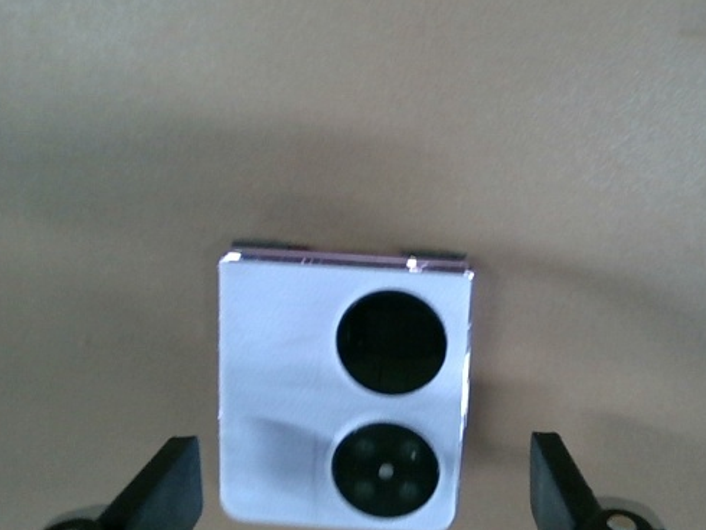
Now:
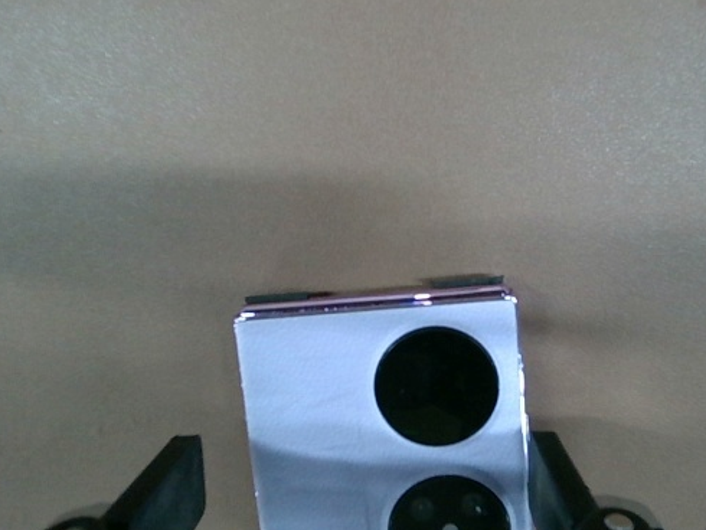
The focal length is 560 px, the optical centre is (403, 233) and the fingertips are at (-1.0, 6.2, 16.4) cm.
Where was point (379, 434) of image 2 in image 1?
[335, 377]
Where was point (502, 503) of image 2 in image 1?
[434, 453]
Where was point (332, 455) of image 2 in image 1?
[291, 390]
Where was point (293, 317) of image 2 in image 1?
[272, 264]
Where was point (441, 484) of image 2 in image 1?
[384, 430]
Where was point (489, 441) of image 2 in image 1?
[431, 397]
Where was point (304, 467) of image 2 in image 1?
[265, 397]
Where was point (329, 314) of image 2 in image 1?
[304, 266]
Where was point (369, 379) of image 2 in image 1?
[333, 328]
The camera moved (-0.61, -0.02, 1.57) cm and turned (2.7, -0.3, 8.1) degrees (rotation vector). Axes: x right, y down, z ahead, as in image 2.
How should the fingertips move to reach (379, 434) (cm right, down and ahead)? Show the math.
Match in image 1: (335, 377)
Lens distortion: small
Without the rotation = (335, 377) rotated by (-2.7, 0.3, -8.1) degrees = (360, 413)
Disparity in y = 413 - 434 = -21 px
Pixels from centre = 413 - 233 = 180 px
Depth = (focal length × move down - pixels from centre × move ahead) / disparity = (560 × (-0.02) - 180 × 1.57) / (-21) = (-11.2 - 282.6) / (-21) = -293.8 / (-21) = 14.0 cm
Right of the camera = (x - centre x) × depth / focal length = (379 - 403) × 14.0 / 560 = -0.6 cm
Down from the camera = (y - centre y) × depth / focal length = (434 - 233) × 14.0 / 560 = 5.0 cm
From the fingertips = (right, down, depth) - fingertips = (-0.6, 5.0, 14.0) - (-1.0, 6.2, 16.4) = (0.4, -1.2, -2.4) cm
Would closing now pinch that exact spot? maybe
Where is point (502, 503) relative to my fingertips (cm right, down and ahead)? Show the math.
Match in image 1: (434, 453)
Lens distortion: small
Without the rotation = (434, 453) rotated by (-2.7, 0.3, -8.1) degrees = (471, 477)
Disparity in x = 471 - 502 = -31 px
Pixels from centre = 471 - 403 = 68 px
Depth = (focal length × move right - pixels from centre × move ahead) / disparity = (560 × (-0.61) - 68 × 1.57) / (-31) = (-341.6 - 106.76) / (-31) = -448.36 / (-31) = 14.5 cm
Right of the camera = (x - centre x) × depth / focal length = (502 - 403) × 14.5 / 560 = 2.6 cm
Down from the camera = (y - centre y) × depth / focal length = (503 - 233) × 14.5 / 560 = 7.0 cm
From the fingertips = (right, down, depth) - fingertips = (2.6, 7.0, 14.5) - (-1.0, 6.2, 16.4) = (3.6, 0.8, -1.9) cm
Would closing now pinch that exact spot? maybe
